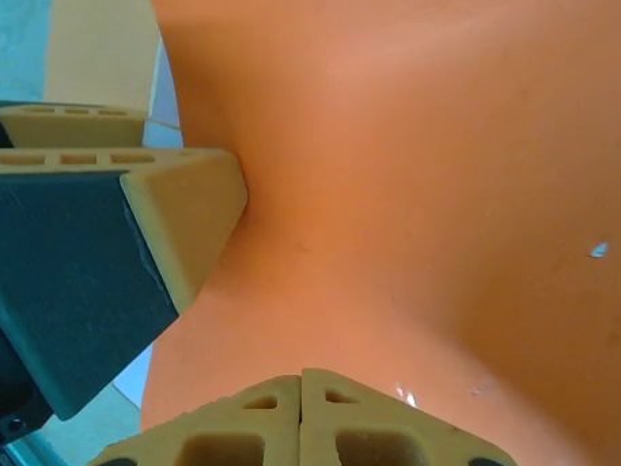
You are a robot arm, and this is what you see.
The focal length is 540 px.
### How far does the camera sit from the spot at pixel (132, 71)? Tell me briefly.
Looks like 11.2 inches.

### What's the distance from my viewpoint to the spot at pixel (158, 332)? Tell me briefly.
Looks like 4.9 inches.

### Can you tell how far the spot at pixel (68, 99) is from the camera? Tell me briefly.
Approximately 13.0 inches.

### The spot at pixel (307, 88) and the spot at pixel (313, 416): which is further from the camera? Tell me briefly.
The spot at pixel (307, 88) lies farther out.

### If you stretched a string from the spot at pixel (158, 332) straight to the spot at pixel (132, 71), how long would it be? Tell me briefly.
Around 8.1 inches.

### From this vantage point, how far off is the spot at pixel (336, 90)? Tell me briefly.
Close to 4.8 inches.

